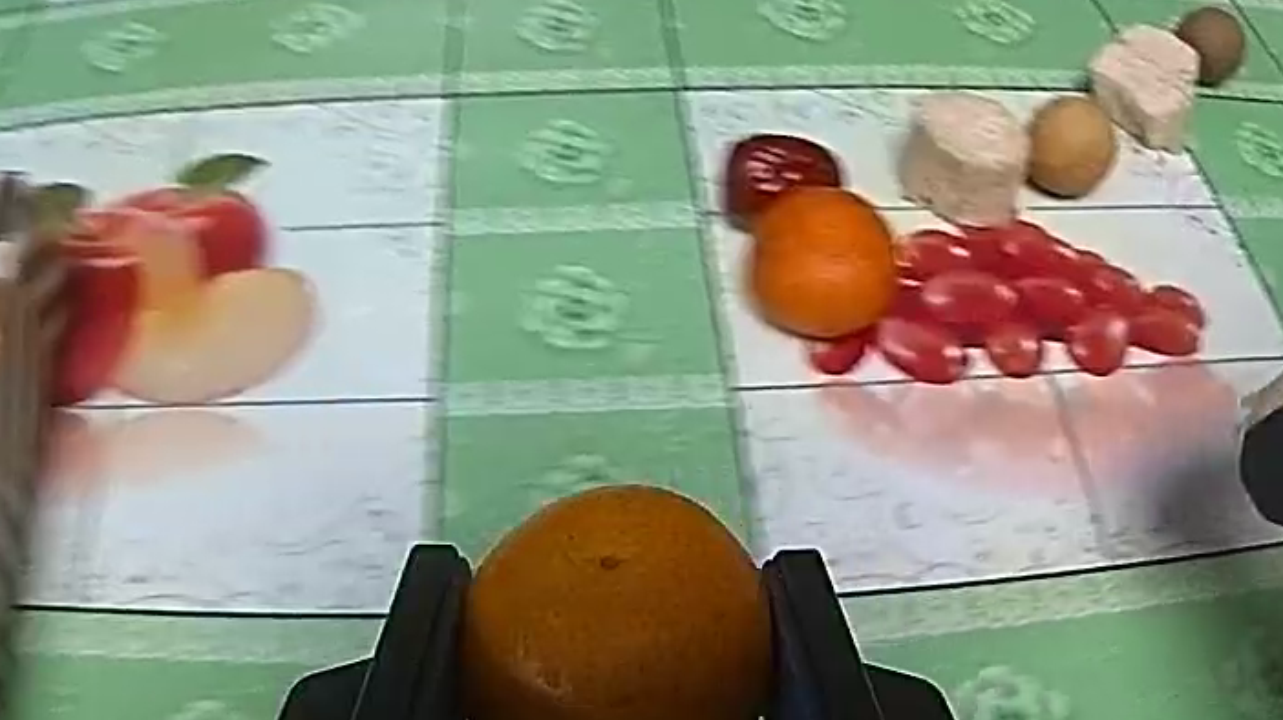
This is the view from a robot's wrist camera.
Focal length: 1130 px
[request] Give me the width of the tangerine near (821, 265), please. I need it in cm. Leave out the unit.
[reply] 2.9
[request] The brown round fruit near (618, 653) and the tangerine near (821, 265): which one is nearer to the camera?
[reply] brown round fruit
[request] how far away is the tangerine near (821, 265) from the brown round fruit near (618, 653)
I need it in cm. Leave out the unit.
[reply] 12.9
